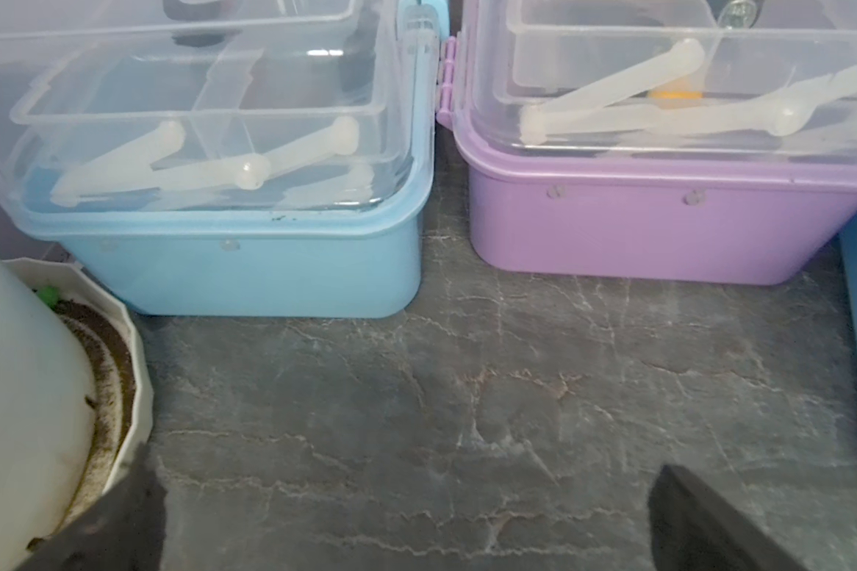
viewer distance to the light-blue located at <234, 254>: 18.5 centimetres
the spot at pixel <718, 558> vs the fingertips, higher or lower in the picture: lower
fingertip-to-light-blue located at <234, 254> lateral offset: left by 6.0 centimetres
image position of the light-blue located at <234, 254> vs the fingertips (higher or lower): higher
